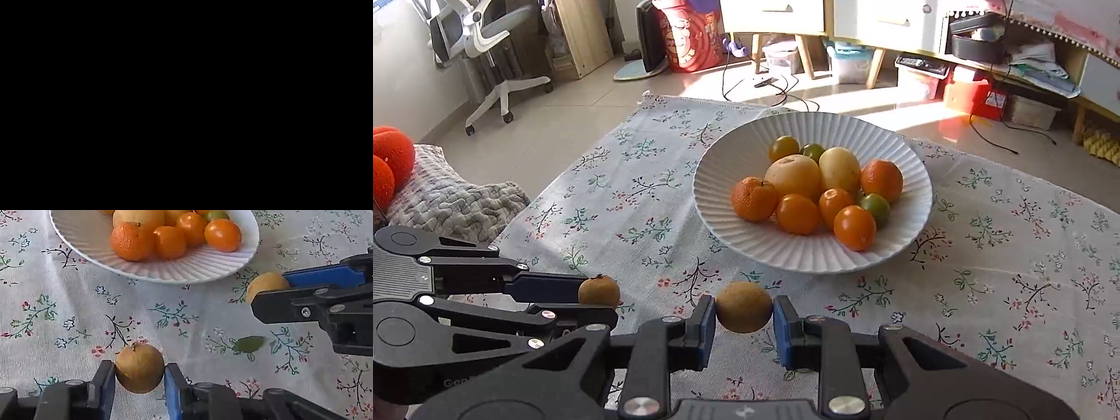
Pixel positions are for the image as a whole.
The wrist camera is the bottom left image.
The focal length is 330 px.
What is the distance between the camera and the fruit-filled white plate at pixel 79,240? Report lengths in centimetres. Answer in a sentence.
From the viewpoint of this photo, the fruit-filled white plate at pixel 79,240 is 28.1 cm away.
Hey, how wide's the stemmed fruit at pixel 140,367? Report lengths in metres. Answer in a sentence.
The estimated width of the stemmed fruit at pixel 140,367 is 0.024 m.
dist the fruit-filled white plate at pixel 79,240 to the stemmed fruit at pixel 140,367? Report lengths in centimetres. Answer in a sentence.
The distance from the fruit-filled white plate at pixel 79,240 to the stemmed fruit at pixel 140,367 is 16.6 cm.
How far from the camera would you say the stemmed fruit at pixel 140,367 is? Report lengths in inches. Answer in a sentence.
The distance between the lens and the stemmed fruit at pixel 140,367 is 5.7 in.
